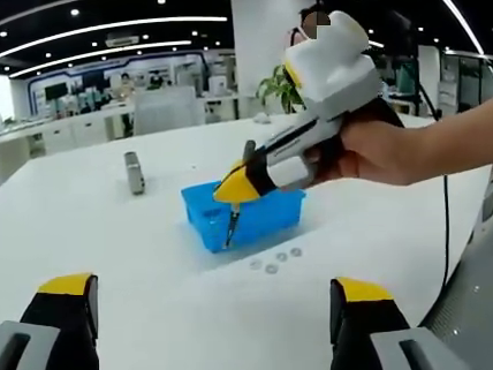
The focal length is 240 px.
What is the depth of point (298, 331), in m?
0.185
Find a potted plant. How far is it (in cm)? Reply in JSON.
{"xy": [278, 87], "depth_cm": 77.3}
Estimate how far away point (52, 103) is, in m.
4.116
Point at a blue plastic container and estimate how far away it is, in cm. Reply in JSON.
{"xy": [273, 213], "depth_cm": 33.7}
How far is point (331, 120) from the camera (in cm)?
17.7
